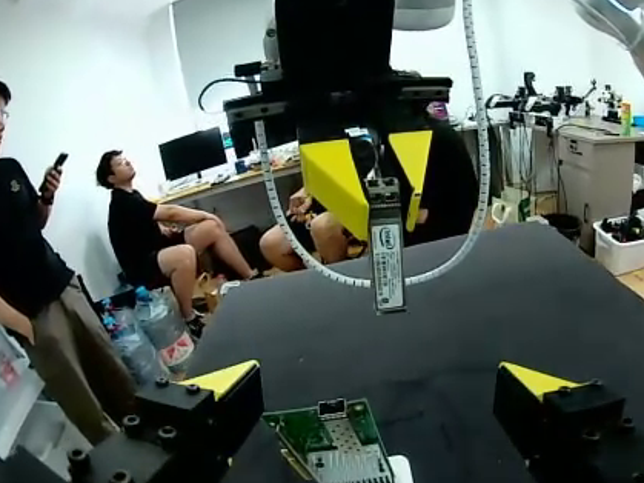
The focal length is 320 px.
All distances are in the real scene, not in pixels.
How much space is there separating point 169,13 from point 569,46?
3.78 metres

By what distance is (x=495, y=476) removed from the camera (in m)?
0.20

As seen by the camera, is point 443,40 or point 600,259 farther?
point 443,40

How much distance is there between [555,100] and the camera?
151.0 centimetres

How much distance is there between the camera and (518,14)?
1961mm

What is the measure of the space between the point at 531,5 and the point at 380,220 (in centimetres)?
330.6

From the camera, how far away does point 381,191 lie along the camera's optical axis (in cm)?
11.9

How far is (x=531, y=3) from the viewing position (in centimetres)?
187.5

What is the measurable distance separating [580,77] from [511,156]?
47.25 inches

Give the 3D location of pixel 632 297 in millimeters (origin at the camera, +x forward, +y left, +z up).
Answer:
(299, -441, -81)

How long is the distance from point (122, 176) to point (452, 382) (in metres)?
1.88

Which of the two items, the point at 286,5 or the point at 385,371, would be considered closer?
the point at 286,5

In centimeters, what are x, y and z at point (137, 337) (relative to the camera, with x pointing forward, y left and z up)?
(142.4, 97.0, -47.5)

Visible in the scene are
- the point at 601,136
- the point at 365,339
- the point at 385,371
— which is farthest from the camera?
the point at 601,136

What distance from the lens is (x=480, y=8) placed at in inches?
80.82

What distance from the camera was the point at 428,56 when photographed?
2.35 m

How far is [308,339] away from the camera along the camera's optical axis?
1.498 feet
